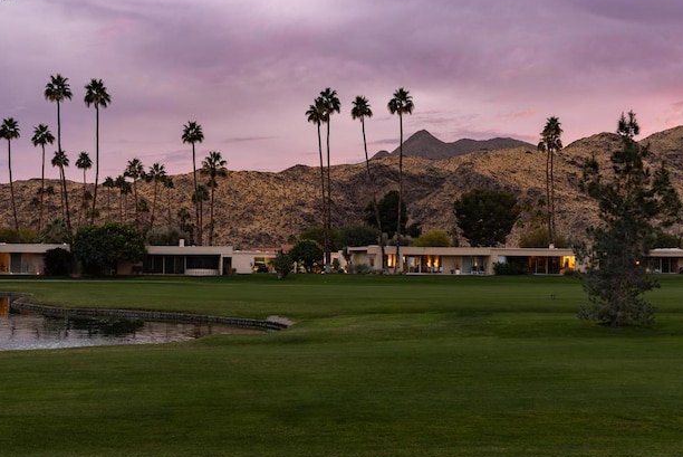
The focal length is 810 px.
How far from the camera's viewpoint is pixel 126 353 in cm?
2240

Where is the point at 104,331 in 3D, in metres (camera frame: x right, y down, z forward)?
(-11.42, 4.95, 38.98)

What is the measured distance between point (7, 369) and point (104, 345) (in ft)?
38.8

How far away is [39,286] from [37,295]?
12.0m

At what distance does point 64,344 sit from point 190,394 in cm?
2056

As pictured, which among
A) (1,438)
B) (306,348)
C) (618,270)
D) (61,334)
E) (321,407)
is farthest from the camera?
(61,334)

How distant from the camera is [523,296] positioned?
5342 cm

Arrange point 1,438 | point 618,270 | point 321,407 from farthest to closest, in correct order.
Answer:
point 618,270 > point 321,407 > point 1,438

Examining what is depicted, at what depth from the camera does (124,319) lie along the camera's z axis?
4526 centimetres

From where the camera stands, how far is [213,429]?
11516 mm

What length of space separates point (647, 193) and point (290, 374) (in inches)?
645

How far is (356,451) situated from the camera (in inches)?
402

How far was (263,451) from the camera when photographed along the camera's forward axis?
10.2m

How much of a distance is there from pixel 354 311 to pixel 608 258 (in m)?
16.4

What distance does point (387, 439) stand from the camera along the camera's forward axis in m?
10.9

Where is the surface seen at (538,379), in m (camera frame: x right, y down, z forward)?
(3.96, 3.03, 16.30)

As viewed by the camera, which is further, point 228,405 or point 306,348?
point 306,348

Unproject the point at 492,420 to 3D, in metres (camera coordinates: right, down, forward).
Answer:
(2.27, 2.88, 12.17)

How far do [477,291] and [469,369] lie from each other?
4725cm

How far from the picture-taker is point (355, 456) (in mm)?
9959

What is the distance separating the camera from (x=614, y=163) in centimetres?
2885

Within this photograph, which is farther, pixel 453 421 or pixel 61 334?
pixel 61 334

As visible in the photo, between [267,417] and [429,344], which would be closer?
[267,417]
